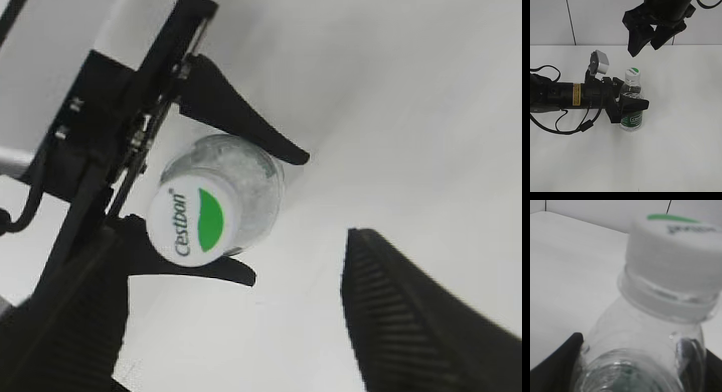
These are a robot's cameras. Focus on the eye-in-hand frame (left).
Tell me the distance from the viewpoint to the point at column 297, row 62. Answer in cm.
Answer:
33.1 cm
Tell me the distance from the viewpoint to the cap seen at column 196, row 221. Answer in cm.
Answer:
16.4 cm
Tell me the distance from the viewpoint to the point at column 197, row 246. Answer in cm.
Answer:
16.6 cm
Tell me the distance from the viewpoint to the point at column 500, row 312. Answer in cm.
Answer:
33.8 cm
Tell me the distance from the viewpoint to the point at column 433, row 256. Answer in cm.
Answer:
34.0 cm
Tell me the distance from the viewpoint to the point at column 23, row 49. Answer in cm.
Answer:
13.4 cm
